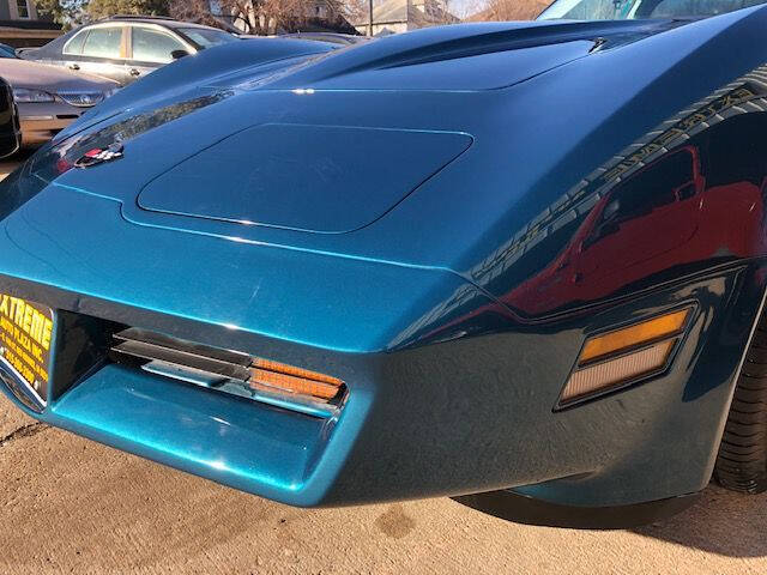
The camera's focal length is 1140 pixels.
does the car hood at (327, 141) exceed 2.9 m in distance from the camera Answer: No.
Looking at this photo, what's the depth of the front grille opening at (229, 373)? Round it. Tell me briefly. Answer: I'd say 1.8 m.
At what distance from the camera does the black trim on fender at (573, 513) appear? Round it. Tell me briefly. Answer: Close to 1.8 m.
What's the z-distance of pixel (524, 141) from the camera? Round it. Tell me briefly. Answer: Roughly 1.8 m.
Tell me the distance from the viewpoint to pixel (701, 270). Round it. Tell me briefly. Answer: Somewhere near 1.7 m.
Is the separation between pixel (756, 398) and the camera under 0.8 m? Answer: No.
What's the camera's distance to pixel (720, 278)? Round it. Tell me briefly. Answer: Approximately 1.7 m.
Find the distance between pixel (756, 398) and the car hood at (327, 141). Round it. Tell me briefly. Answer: About 0.8 m apart.
